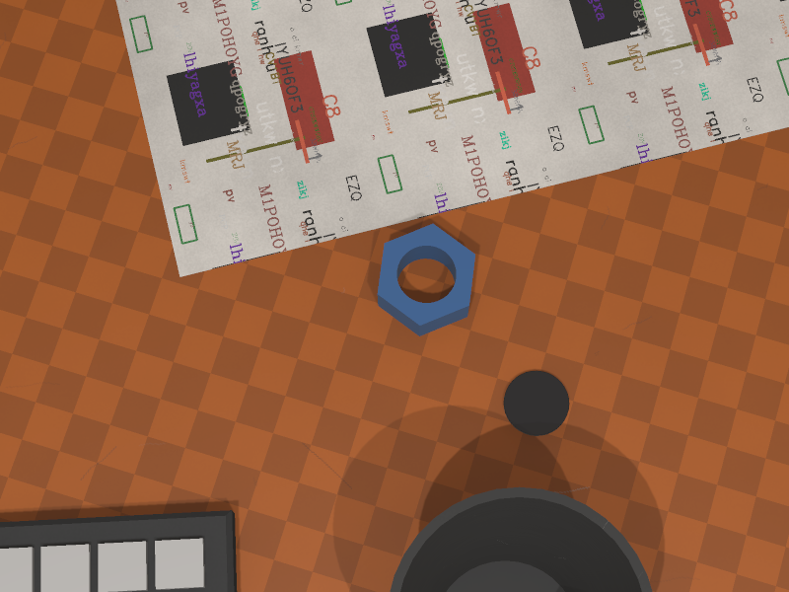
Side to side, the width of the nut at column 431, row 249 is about 0.032 m.
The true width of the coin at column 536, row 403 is 0.022 m.
